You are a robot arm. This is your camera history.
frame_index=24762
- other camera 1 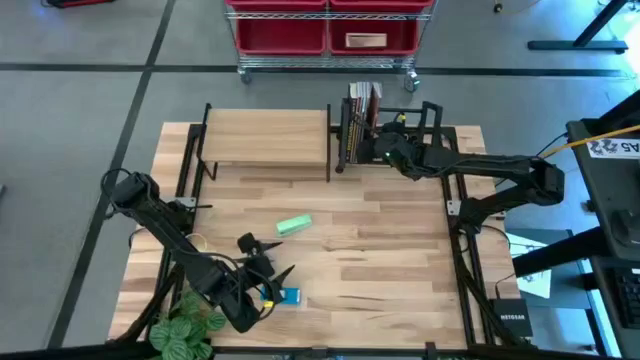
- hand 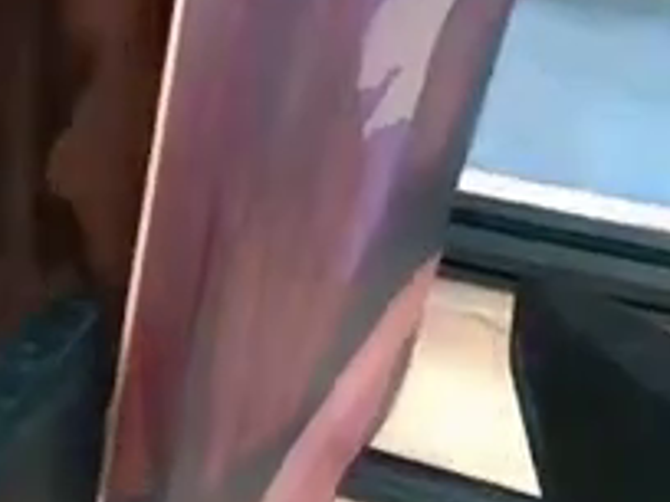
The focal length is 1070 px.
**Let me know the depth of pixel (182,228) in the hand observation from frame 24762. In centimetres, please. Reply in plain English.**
Roughly 11.3 centimeters.

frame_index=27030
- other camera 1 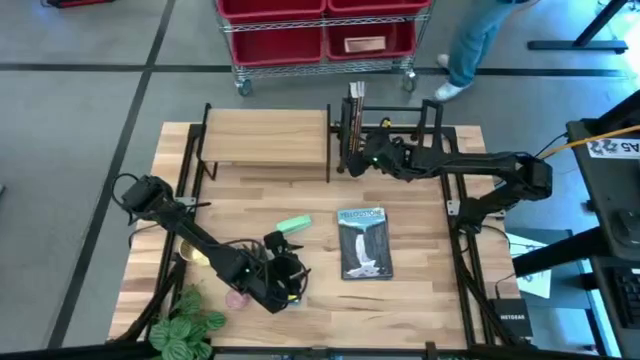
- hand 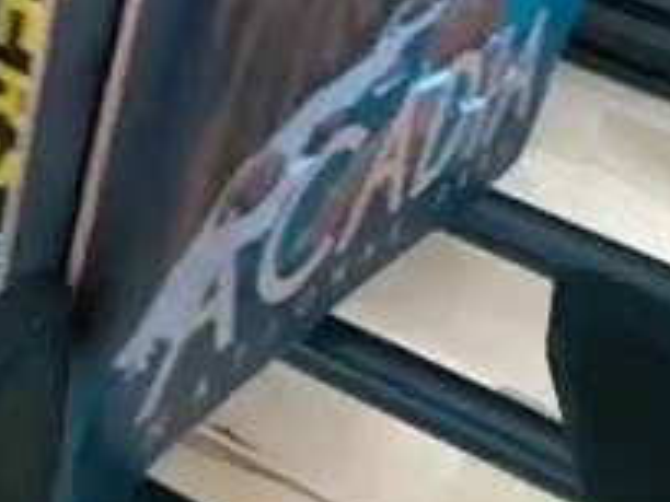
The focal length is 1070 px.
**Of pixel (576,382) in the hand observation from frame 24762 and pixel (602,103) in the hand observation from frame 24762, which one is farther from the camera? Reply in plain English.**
That's pixel (602,103) in the hand observation from frame 24762.

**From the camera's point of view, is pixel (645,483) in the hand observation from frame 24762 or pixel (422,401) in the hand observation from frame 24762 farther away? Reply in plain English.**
The farther one is pixel (422,401) in the hand observation from frame 24762.

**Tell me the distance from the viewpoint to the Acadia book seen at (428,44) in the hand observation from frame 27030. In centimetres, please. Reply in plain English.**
Around 16.6 centimeters.

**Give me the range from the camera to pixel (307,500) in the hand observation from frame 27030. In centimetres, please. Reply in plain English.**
Around 25.5 centimeters.

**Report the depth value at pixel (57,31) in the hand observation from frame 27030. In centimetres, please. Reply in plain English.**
Its depth is about 9.7 centimeters.

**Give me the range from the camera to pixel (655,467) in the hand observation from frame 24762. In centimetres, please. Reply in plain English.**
8.4 centimeters or so.

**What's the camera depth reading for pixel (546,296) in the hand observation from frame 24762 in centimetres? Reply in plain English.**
Approximately 10.4 centimeters.

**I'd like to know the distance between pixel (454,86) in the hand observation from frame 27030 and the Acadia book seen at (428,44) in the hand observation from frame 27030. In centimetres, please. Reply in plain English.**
Estimated: 2.0 centimeters.

